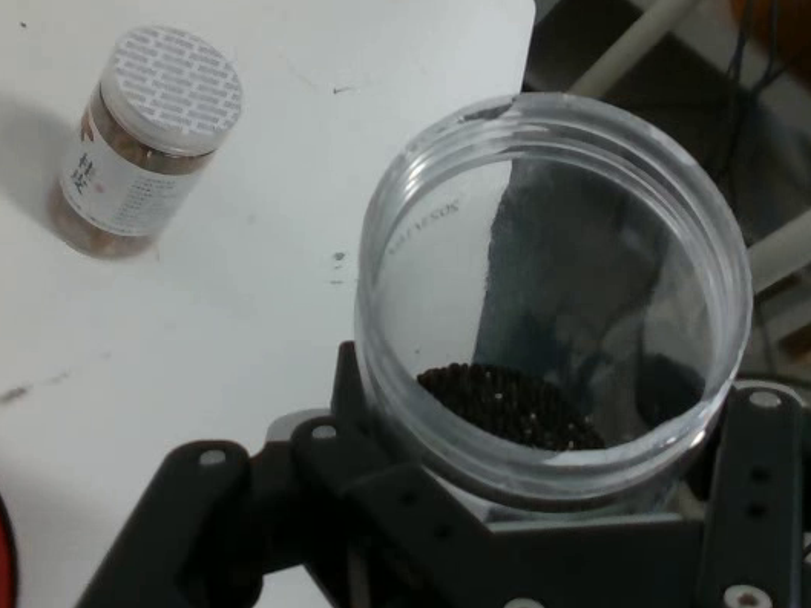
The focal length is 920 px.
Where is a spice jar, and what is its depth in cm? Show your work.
Pixel: (164, 104)
Opposite edges: (84, 116), (196, 172)
Size in the image = √((196 − 84)² + (172 − 116)²) = 125 px
True size ≈ 5.7 cm
Depth = focal length × true size ÷ size in the image = 920 × 5.7 ÷ 125 = 42.0 cm
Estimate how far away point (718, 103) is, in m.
1.483
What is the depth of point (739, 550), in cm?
10.5
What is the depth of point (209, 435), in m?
0.479
